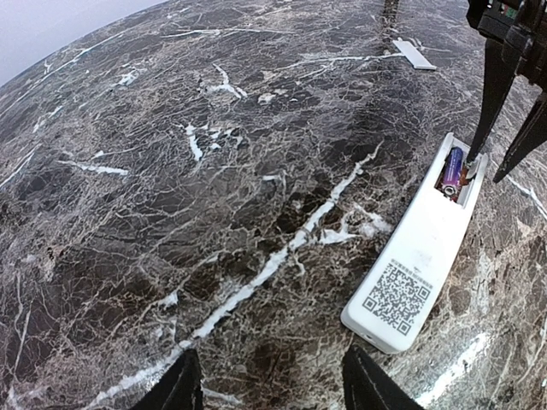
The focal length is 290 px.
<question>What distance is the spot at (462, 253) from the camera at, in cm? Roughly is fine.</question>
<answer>15 centimeters.</answer>
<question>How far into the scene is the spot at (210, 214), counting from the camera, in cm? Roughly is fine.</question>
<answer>17 centimeters.</answer>
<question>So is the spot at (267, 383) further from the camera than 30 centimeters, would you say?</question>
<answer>No.</answer>
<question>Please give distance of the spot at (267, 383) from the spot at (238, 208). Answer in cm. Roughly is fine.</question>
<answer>10 centimeters.</answer>
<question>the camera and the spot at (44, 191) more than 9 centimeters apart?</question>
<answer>Yes.</answer>
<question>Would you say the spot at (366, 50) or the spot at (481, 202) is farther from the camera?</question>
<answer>The spot at (366, 50).</answer>
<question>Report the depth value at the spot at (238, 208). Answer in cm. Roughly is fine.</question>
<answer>17 centimeters.</answer>
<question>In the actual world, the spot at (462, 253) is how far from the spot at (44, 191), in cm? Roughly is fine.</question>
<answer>31 centimeters.</answer>
